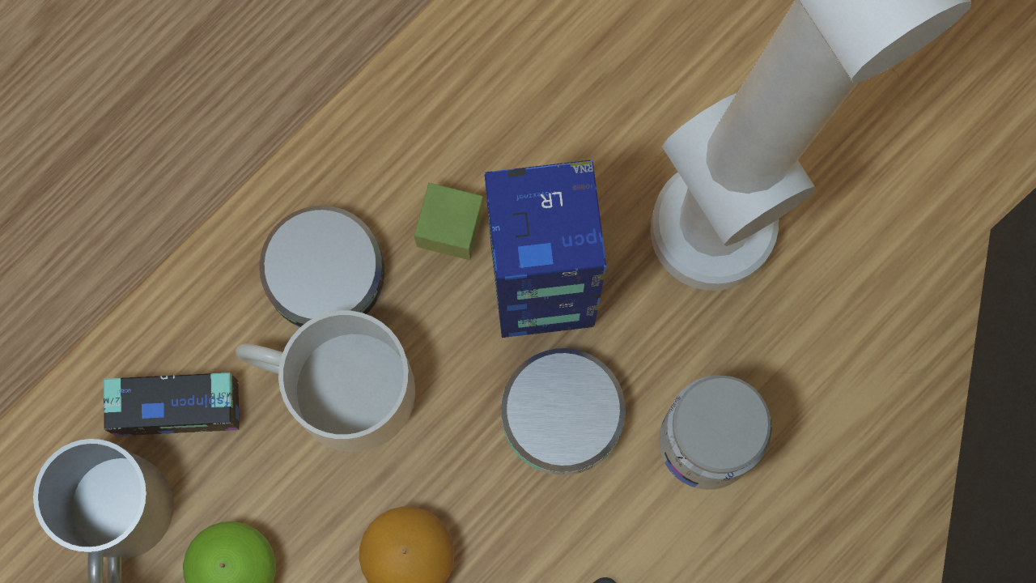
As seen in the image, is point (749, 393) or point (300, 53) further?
point (300, 53)

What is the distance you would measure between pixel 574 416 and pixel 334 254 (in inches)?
7.86

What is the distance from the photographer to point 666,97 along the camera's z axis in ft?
4.768

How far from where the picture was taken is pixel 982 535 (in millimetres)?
1284

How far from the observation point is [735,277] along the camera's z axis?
1.396 metres

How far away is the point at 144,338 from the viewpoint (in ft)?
4.673

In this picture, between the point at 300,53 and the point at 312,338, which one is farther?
the point at 300,53

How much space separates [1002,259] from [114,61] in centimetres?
118.6

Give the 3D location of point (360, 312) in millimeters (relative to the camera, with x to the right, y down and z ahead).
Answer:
(-104, 14, 1340)

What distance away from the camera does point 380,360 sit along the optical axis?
1.416 meters

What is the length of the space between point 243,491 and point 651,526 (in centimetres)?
28.4

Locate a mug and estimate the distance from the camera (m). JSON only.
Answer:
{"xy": [342, 379], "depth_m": 1.414}

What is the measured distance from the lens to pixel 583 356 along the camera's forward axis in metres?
1.385

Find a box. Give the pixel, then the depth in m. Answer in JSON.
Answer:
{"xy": [171, 404], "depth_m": 1.374}

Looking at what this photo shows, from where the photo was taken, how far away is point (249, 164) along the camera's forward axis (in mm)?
2219

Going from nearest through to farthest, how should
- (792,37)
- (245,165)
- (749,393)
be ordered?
(792,37)
(749,393)
(245,165)

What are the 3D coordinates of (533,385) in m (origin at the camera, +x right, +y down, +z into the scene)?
(0.011, 0.064, 1.381)

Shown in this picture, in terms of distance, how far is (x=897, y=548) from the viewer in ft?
4.578

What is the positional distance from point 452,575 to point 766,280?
11.90 inches
